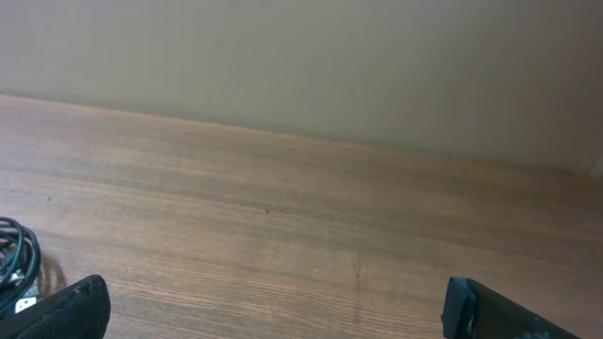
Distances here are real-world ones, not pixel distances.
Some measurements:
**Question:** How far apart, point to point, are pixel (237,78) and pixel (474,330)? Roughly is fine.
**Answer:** 564mm

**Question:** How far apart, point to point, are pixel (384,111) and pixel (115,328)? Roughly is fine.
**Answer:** 502mm

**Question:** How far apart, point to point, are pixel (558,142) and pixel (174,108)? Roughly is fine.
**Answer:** 669mm

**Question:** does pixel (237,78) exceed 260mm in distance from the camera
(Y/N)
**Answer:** Y

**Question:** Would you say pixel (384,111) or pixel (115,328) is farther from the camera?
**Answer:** pixel (384,111)

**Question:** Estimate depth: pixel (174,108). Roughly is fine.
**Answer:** 624mm

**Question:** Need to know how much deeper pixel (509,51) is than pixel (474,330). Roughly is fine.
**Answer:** 471mm

